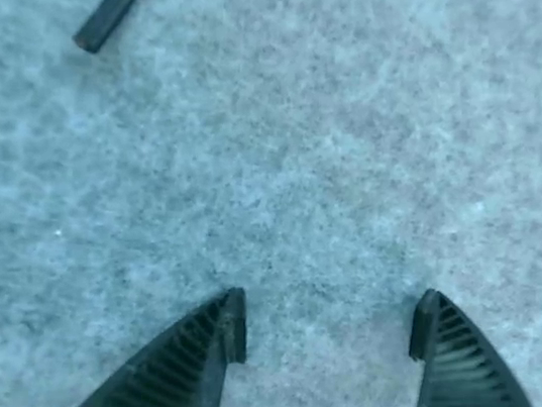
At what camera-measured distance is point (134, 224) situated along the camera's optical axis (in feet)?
0.38

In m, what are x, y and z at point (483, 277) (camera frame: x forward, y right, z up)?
(0.120, 0.057, -0.020)

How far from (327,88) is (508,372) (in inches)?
2.94

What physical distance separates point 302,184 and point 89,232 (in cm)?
5.4

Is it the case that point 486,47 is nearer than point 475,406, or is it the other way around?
point 475,406

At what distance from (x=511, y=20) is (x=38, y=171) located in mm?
123

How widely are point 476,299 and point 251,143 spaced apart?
73 mm

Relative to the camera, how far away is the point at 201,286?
0.12m

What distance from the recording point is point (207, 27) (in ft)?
0.37

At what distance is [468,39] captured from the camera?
4.55 inches

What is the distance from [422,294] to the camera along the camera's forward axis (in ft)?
0.39

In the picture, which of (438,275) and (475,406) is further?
(438,275)

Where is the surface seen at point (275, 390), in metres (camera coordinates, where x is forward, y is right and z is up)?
(0.120, 0.001, -0.049)

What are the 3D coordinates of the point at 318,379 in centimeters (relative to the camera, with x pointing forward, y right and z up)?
(12.0, 1.3, -4.7)

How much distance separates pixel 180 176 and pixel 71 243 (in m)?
0.03

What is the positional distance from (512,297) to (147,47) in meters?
0.11

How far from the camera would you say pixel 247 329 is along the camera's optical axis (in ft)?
0.39

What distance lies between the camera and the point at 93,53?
10.9cm

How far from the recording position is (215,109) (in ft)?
0.37

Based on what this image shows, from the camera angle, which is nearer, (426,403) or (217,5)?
(426,403)

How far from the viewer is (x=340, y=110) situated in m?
0.12
